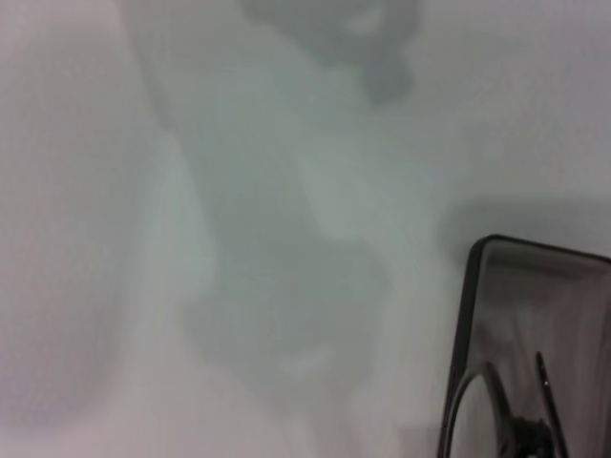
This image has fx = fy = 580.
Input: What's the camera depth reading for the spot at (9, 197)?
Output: Approx. 9.7 inches.
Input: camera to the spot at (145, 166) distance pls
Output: Approx. 10.0 inches.
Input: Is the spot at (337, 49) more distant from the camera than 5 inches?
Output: Yes.
